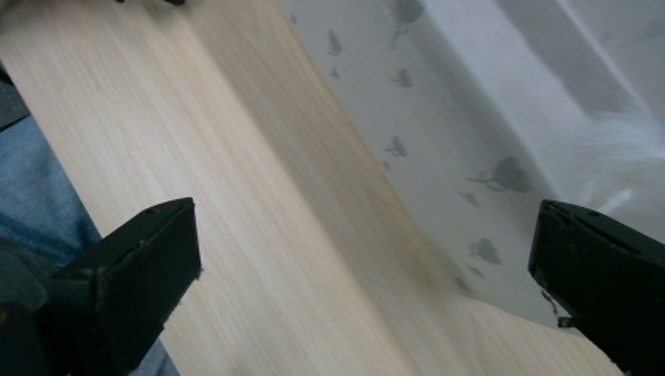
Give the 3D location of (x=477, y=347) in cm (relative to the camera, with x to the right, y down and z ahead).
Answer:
(13.9, 15.3, 32.4)

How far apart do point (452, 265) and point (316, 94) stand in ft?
0.697

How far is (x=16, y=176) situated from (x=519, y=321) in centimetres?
51.8

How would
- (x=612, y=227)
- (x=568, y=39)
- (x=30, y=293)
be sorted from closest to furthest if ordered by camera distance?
(x=612, y=227)
(x=30, y=293)
(x=568, y=39)

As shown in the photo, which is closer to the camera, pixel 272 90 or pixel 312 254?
pixel 312 254

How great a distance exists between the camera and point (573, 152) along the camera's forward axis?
1.150 ft

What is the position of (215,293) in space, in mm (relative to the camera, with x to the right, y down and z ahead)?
(-110, 100, 320)

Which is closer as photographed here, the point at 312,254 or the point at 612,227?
the point at 612,227

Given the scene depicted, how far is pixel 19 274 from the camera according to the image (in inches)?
12.14

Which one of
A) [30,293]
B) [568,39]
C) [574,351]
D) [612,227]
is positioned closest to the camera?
[612,227]

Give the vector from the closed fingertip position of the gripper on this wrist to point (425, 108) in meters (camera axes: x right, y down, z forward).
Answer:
(0.044, -0.051, 0.081)

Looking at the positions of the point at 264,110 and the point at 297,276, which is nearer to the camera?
the point at 297,276

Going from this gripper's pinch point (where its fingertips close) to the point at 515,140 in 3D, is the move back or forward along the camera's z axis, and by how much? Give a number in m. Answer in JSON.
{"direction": "forward", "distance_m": 0.035}

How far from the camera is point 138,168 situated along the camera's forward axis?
1.098 feet

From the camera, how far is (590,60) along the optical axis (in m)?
0.364

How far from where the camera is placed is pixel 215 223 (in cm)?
33.0

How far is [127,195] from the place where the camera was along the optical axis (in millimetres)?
330

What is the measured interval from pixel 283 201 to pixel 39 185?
249 millimetres

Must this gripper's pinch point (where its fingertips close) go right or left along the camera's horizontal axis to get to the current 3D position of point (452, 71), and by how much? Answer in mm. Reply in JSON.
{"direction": "right", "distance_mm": 47}

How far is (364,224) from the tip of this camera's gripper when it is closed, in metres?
0.226

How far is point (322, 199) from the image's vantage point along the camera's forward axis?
337 mm

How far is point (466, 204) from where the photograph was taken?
0.691 feet

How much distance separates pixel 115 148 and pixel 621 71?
20.89 inches

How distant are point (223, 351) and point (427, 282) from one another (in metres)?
0.202

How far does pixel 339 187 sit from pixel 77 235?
0.943 feet

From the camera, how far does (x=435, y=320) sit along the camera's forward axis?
12.82 inches

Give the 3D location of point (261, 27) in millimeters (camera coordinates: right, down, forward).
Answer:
(-75, -170, 361)
